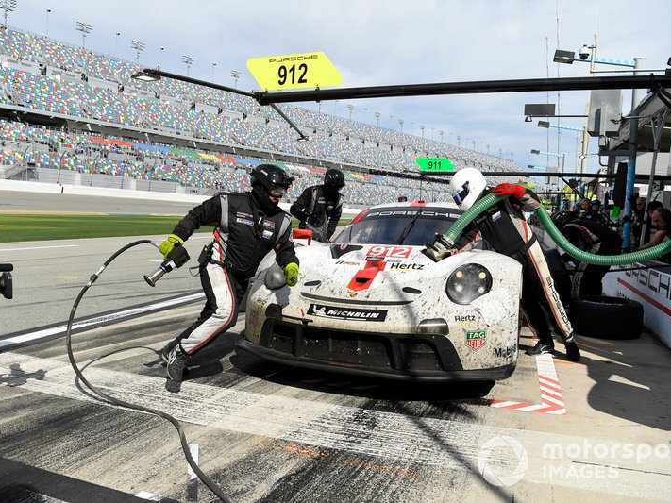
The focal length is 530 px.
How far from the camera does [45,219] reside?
20.3m

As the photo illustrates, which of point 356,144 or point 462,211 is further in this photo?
point 356,144

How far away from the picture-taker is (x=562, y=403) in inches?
132

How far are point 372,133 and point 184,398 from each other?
7380 centimetres

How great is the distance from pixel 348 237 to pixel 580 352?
2.31 metres

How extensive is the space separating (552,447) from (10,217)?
2225 cm

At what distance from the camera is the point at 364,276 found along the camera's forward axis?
3497 mm

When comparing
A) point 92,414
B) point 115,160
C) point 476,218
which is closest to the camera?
point 92,414

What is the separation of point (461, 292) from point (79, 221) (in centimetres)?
2006

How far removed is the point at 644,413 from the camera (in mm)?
3235

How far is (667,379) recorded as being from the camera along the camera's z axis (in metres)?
3.96

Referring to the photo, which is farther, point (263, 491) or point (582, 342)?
point (582, 342)

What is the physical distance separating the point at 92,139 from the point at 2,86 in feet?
23.5

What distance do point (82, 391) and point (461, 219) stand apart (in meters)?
2.93

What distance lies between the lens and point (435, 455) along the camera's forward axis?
8.39 feet

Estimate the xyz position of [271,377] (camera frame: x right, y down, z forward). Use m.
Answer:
(-0.45, 0.88, 3.70)

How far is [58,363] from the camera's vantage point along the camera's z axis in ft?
12.4

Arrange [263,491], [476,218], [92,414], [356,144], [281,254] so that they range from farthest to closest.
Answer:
[356,144], [476,218], [281,254], [92,414], [263,491]

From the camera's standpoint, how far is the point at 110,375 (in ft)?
11.7

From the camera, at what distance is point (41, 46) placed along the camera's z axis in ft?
142

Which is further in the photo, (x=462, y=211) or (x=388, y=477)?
(x=462, y=211)

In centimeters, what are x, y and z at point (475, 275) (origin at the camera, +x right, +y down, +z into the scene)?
(90, 15, 340)

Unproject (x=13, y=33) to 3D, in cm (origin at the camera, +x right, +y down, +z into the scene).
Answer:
(-2574, -1744, 4191)
